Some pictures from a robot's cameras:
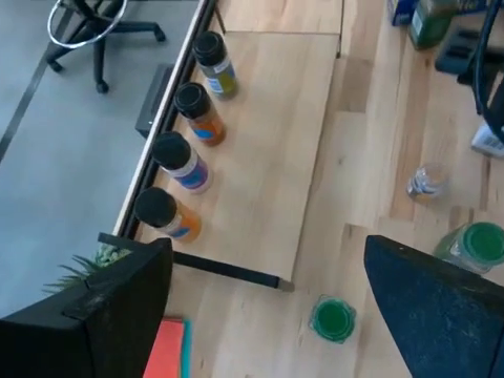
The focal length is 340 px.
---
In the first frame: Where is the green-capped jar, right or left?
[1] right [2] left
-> 1
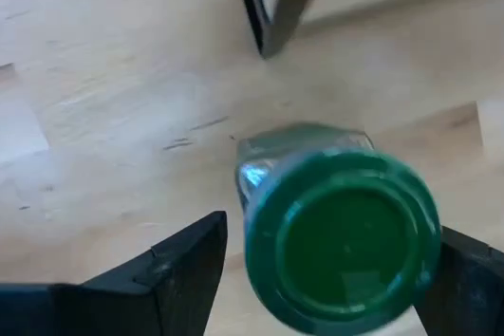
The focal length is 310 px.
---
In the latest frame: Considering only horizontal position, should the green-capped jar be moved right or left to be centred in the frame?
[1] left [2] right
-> 1
